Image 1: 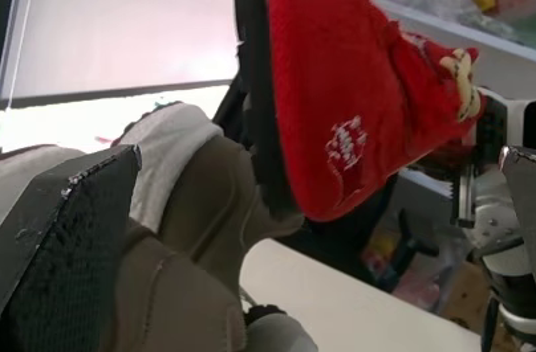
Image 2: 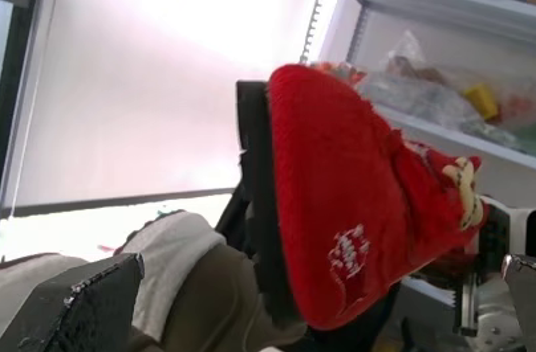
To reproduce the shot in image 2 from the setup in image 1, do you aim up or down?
up
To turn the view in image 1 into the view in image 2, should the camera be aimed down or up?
up
